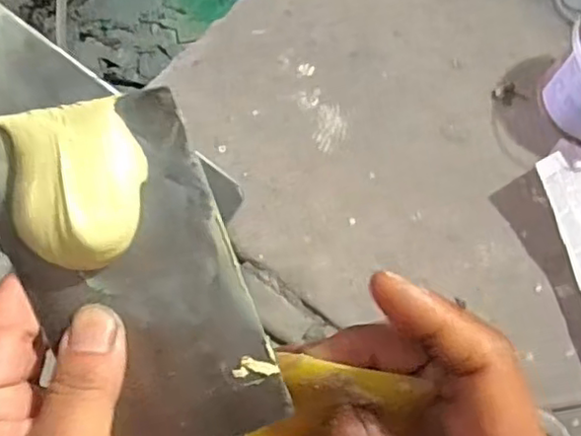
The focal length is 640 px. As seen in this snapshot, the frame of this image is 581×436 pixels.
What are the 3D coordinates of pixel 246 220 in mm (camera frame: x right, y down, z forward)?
(-59, 3, 847)

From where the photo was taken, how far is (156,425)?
0.762 ft

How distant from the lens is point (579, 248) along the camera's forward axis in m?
0.850

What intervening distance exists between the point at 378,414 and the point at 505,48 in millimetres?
847

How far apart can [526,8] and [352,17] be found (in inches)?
10.64

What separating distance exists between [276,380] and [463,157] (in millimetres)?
730

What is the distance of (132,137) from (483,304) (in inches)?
27.18

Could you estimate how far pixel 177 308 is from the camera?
228 millimetres

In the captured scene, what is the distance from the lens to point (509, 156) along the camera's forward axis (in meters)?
0.911

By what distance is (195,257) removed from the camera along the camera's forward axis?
227 mm

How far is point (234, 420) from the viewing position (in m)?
0.235

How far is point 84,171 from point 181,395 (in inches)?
3.48

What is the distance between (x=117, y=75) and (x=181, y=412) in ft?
3.389

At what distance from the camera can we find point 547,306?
82.9 centimetres

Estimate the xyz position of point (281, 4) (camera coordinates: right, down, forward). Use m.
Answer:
(-0.014, -0.321, 0.966)

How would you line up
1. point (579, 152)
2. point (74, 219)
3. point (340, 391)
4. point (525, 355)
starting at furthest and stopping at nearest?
point (579, 152) > point (525, 355) > point (340, 391) > point (74, 219)

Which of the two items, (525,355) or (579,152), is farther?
(579,152)

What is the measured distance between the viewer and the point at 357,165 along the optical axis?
2.904 feet

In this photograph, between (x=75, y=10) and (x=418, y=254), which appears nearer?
(x=418, y=254)

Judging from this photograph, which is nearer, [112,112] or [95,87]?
[112,112]

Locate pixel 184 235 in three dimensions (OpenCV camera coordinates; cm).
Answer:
(-3.7, 0.6, 22.5)

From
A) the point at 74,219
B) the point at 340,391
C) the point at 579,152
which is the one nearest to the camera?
the point at 74,219

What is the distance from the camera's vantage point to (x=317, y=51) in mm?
938
